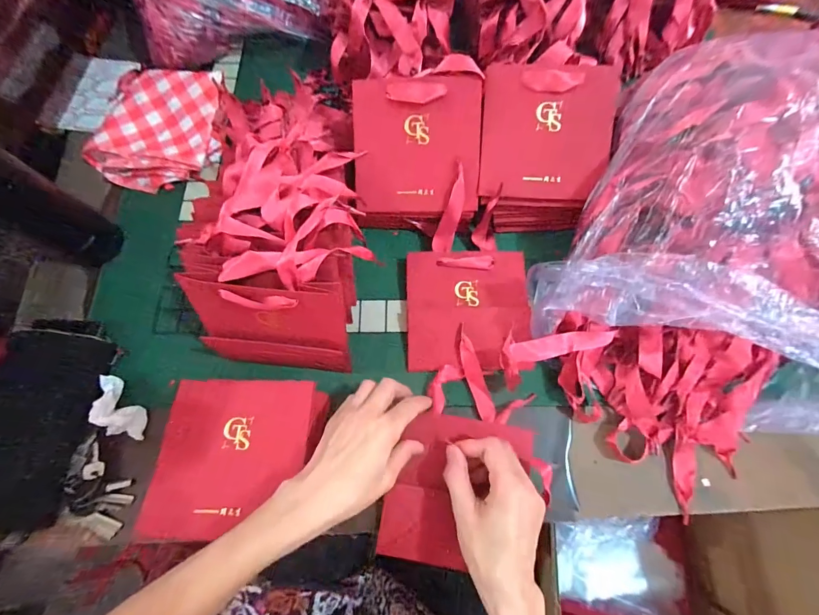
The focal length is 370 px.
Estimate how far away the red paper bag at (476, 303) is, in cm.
42.3
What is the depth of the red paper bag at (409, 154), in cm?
41.5
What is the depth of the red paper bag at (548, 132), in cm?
40.9
